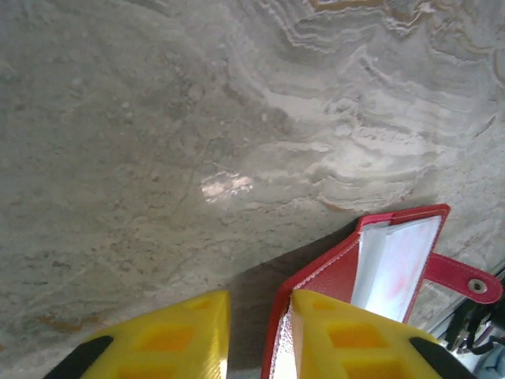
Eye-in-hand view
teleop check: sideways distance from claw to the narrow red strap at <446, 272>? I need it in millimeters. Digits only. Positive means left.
-124
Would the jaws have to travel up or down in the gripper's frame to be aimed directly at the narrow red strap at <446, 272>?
down
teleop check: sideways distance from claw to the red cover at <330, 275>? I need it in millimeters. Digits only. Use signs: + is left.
-28
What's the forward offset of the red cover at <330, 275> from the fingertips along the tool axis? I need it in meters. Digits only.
0.029
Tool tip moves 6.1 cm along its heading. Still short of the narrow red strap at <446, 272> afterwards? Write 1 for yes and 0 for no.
1
